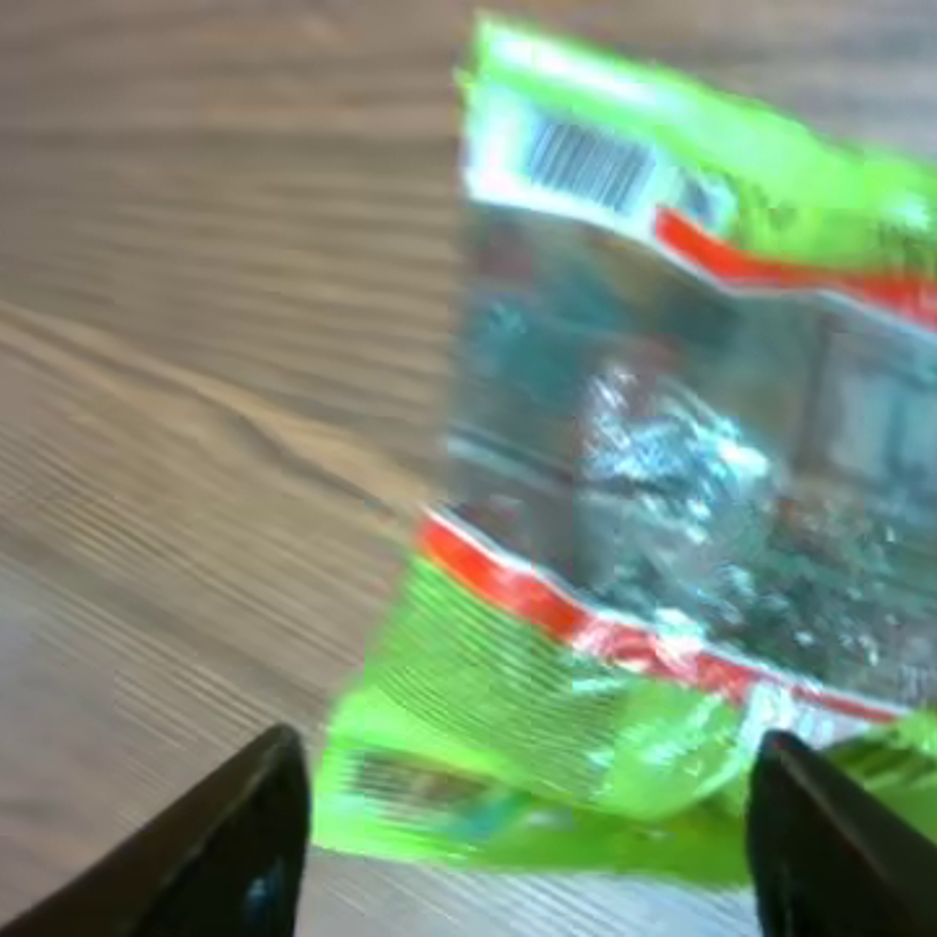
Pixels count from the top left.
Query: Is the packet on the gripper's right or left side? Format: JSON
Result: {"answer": "right"}
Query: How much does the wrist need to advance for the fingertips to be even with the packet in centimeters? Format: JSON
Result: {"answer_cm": 7.9}
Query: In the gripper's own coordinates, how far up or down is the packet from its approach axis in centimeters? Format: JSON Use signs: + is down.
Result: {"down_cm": -2.4}
